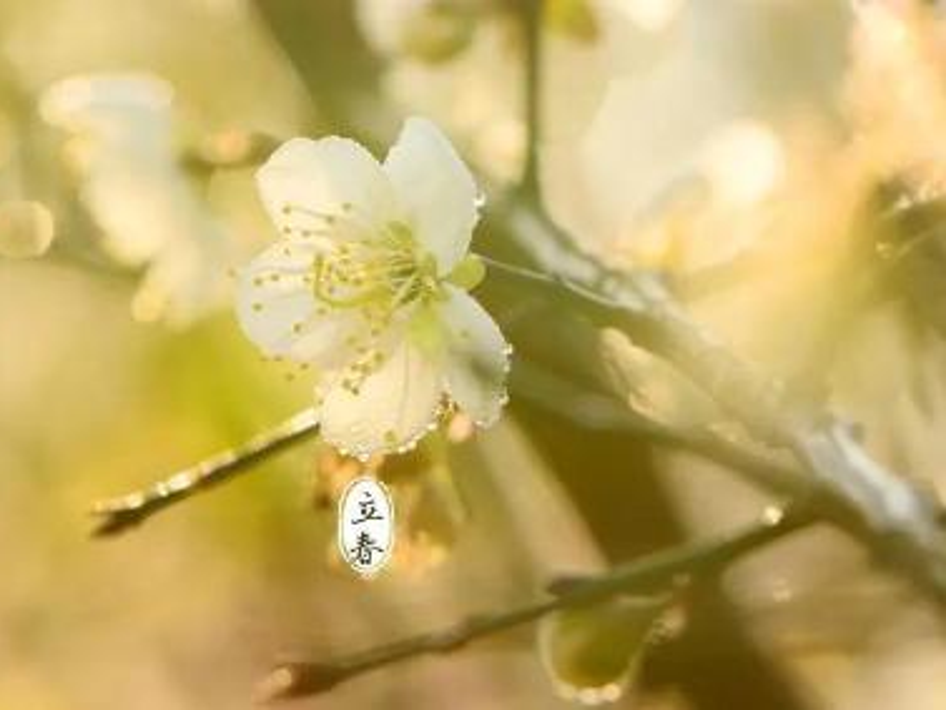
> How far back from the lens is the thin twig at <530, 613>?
around 229 millimetres
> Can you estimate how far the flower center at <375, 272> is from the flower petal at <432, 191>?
around 9 millimetres
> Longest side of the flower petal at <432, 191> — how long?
around 12 millimetres
